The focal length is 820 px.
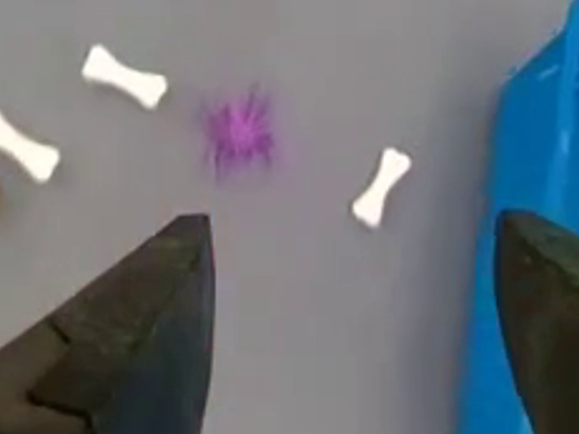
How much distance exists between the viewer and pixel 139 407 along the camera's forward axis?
0.07 meters

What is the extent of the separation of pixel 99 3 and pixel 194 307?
0.18 meters

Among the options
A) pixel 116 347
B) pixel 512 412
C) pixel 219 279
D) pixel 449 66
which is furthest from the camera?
pixel 449 66

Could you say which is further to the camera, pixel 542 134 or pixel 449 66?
pixel 449 66

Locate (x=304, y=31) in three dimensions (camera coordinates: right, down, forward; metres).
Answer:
(0.005, -0.059, 0.258)

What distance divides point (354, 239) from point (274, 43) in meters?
0.07

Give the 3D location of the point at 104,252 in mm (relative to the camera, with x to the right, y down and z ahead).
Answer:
(-54, 10, 241)

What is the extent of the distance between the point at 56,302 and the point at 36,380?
179 mm

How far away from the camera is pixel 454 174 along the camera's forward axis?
0.884ft

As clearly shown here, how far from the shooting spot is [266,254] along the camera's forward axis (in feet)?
0.83

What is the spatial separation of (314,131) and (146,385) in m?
0.19

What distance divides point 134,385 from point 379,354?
19.9 centimetres

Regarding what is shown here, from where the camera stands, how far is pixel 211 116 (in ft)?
0.82

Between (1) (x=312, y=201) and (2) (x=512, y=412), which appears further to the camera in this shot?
(1) (x=312, y=201)

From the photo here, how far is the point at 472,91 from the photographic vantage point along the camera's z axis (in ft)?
0.89

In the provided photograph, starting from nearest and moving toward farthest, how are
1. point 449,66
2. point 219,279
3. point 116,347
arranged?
point 116,347 < point 219,279 < point 449,66

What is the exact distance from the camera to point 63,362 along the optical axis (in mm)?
67

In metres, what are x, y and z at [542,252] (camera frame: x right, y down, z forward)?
(0.028, 0.004, 0.092)

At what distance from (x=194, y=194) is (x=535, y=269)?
0.17 metres

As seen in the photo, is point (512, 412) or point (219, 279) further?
point (219, 279)

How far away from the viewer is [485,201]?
0.27 m

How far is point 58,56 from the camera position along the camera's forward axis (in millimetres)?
239

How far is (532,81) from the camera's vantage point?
24.2 cm
